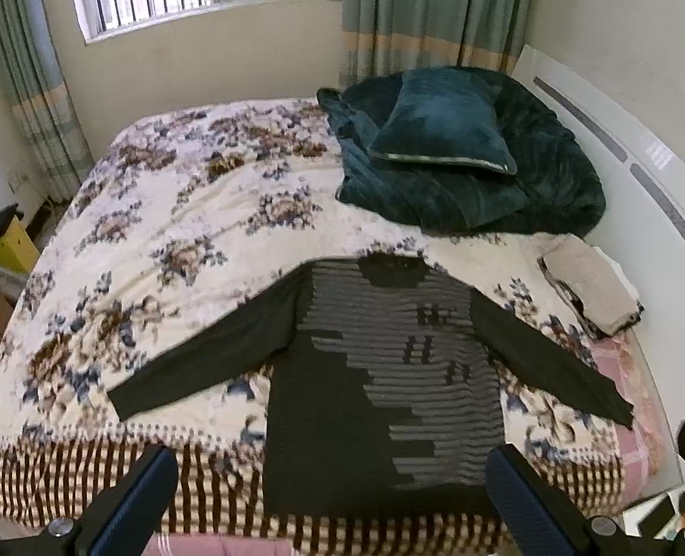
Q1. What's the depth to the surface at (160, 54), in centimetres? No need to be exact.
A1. The surface at (160, 54) sits about 147 centimetres away.

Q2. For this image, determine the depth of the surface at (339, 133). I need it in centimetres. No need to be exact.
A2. 128 centimetres or so.

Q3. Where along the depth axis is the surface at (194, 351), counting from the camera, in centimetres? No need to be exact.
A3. I'd say 72 centimetres.

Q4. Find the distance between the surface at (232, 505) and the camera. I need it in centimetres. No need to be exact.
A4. 53 centimetres, roughly.

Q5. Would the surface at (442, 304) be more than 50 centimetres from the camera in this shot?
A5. Yes

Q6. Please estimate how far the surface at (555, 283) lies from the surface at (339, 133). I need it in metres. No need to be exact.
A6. ~0.87 metres

